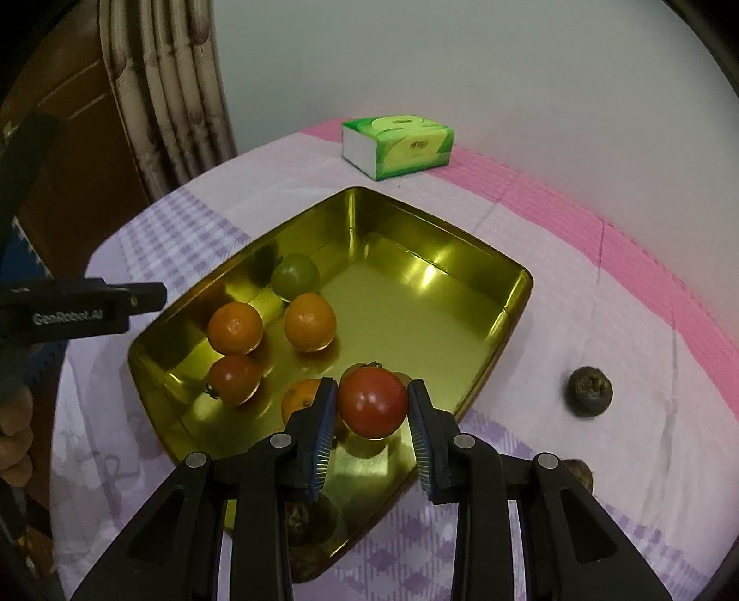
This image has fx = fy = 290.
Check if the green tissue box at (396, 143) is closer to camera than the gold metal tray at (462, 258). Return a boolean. false
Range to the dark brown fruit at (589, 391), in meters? 0.154 m from the camera.
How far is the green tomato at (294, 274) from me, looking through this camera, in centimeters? 20.0 cm or so.
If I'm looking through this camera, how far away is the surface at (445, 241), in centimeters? The depth is 21.7 cm.
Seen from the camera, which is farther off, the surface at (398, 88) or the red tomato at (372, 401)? The surface at (398, 88) is more distant.
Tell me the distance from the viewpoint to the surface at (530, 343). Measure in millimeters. 202 mm or so.
